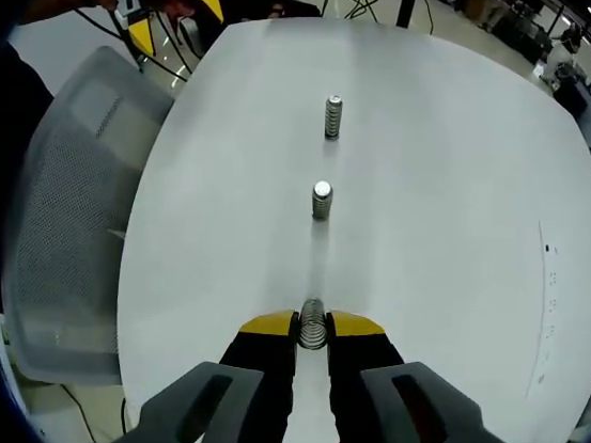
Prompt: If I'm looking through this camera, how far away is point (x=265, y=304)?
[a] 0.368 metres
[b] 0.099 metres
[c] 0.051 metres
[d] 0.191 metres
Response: [d] 0.191 metres

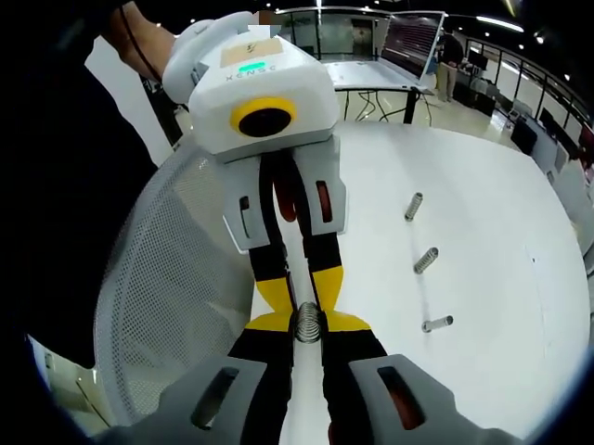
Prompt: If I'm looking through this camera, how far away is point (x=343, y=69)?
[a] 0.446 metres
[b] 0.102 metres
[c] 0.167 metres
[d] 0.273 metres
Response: [a] 0.446 metres

